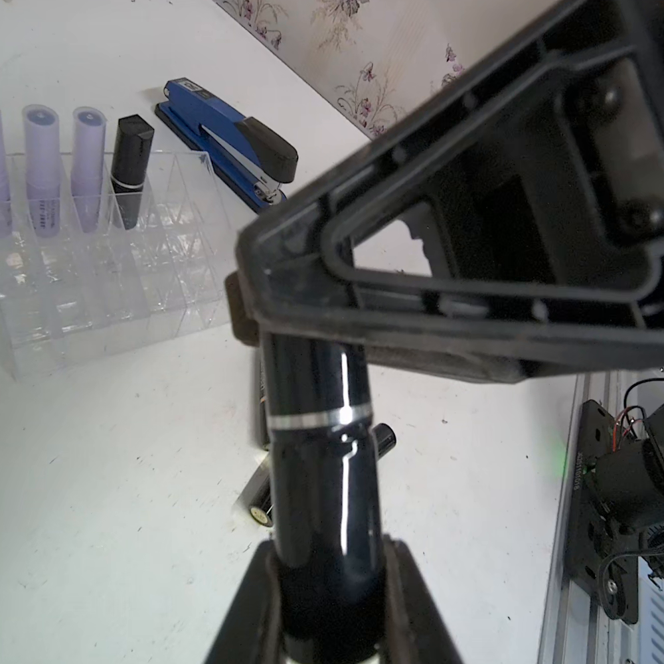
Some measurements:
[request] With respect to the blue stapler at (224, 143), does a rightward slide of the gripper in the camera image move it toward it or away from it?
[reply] away from it
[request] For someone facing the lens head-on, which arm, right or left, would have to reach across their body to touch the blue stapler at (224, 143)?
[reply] left
